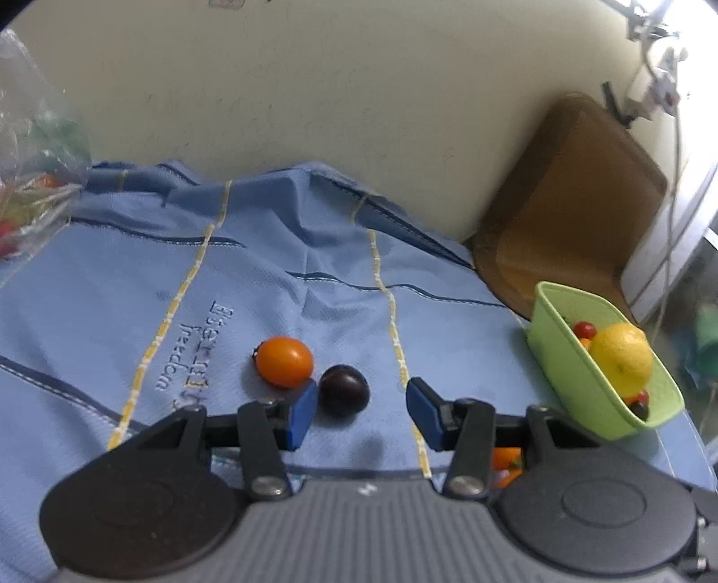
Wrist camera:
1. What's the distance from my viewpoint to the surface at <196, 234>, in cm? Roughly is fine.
25
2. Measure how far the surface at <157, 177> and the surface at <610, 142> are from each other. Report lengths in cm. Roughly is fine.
54
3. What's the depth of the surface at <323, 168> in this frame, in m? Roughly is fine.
0.32
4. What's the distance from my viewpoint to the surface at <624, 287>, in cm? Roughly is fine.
54
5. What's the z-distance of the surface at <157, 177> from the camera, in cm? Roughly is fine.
27
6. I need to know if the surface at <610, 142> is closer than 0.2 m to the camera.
no
